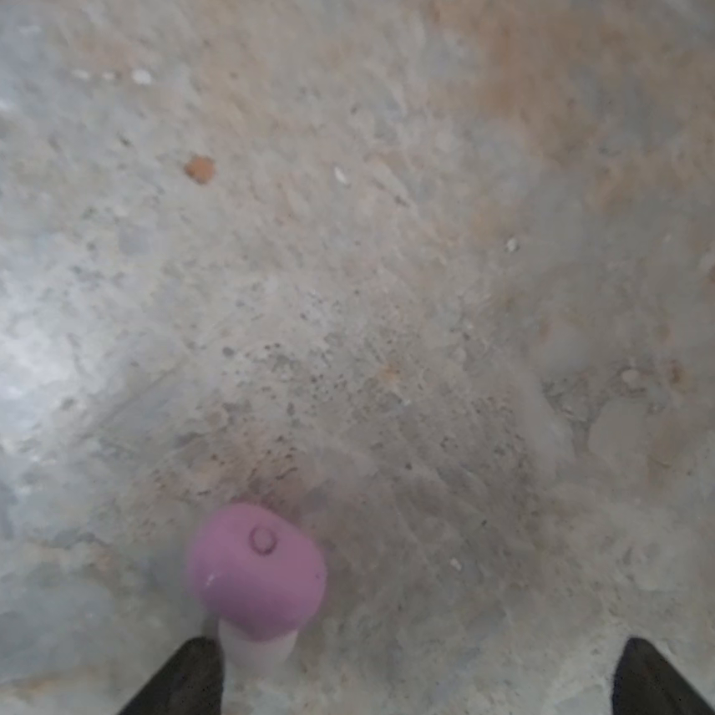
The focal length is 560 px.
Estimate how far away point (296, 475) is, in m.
0.09
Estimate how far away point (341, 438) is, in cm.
9.2
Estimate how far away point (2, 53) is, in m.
0.07
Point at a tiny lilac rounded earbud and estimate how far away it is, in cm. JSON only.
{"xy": [259, 575], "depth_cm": 8.6}
